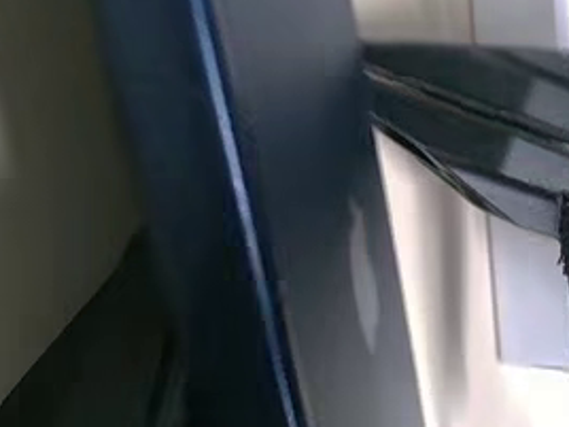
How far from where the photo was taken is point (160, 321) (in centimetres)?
7.2

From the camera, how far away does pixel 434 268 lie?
17.6 centimetres

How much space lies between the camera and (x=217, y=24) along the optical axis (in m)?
0.06

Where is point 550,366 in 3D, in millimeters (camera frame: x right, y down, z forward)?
(69, 40, 217)

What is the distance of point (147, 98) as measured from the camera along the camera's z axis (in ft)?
0.21

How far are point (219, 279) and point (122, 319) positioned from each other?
11mm

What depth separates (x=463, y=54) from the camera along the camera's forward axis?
5.02 inches

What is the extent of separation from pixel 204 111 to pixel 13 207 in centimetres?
2.0

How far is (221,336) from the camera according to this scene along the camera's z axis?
0.220ft

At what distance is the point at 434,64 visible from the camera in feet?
0.41

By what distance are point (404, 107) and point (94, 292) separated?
0.220 feet

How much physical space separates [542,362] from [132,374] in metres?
0.17

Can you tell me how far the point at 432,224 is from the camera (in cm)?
17.1

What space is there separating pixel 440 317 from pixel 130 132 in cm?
12.8

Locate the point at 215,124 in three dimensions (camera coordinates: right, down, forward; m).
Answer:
(-0.005, -0.007, 0.064)

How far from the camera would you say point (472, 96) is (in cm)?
12.9

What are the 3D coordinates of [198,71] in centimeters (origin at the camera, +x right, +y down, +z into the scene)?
(-0.6, -1.1, 6.3)
